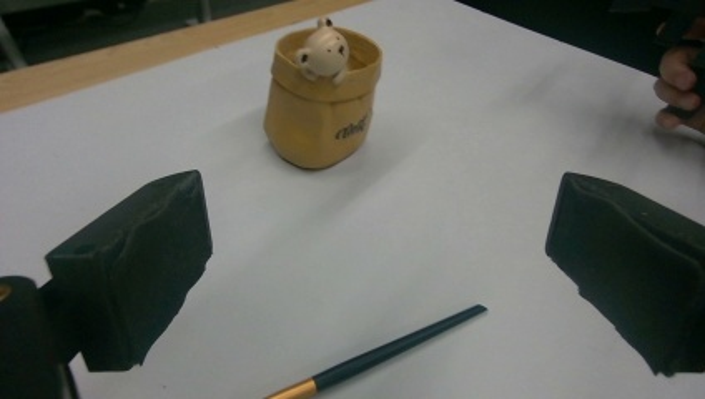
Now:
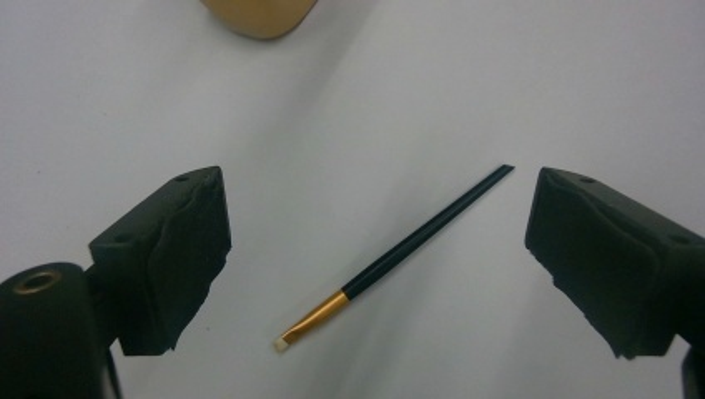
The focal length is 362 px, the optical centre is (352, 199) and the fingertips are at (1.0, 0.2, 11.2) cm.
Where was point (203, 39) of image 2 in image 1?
[257, 156]
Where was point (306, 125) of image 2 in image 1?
[318, 233]
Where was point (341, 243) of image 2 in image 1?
[323, 334]
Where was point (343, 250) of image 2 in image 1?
[323, 341]
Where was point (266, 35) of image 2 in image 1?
[306, 165]
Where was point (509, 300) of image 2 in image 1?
out of view
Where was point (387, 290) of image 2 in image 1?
[357, 390]
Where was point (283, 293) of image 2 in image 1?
[253, 368]
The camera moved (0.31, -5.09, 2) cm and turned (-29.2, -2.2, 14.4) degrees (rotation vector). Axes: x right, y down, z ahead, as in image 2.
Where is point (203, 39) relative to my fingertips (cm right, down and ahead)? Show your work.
Same point in image 1: (257, 156)
Lens distortion: small
Corrected for the turn = (257, 156) rotated by (29.2, 2.2, -14.4) degrees = (219, -28)
Disparity in y = -28 − 39 = -67 px
Pixels from centre = -28 − 199 = -227 px
Depth = (focal length × move down − pixels from centre × move ahead) / disparity = (362 × (-5.09) − (-227) × 2) / (-67) = (-1842.58 − (-454)) / (-67) = -1388.58 / (-67) = 20.7 cm
Right of the camera ≈ -8.6 cm
Down from the camera ≈ -9.3 cm
Offset = (right, down, depth) − fingertips = (-8.6, -9.3, 20.7) − (1.0, 0.2, 11.2) = (-9.6, -9.5, 9.5) cm
If I closed now, would that point be between the fingertips? no
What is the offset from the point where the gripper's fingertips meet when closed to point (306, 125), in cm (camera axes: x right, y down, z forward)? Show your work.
Same point in image 1: (318, 233)
Lens distortion: small
Corrected for the turn = (318, 233) rotated by (29.2, 2.2, -14.4) degrees = (315, 48)
Disparity in y = 48 − 125 = -77 px
Pixels from centre = 48 − 199 = -151 px
Depth = (focal length × move down − pixels from centre × move ahead) / disparity = (362 × (-5.09) − (-151) × 2) / (-77) = (-1842.58 − (-302)) / (-77) = -1540.58 / (-77) = 20.0 cm
Right of the camera = (x − centre x) × depth / focal length = (306 − 352) × 20.0 / 362 = -2.5 cm
Down from the camera = (y − centre y) × depth / focal length = (125 − 199) × 20.0 / 362 = -4.1 cm
Offset = (right, down, depth) − fingertips = (-2.5, -4.1, 20.0) − (1.0, 0.2, 11.2) = (-3.5, -4.3, 8.8) cm
If I closed now, would that point be between the fingertips? no
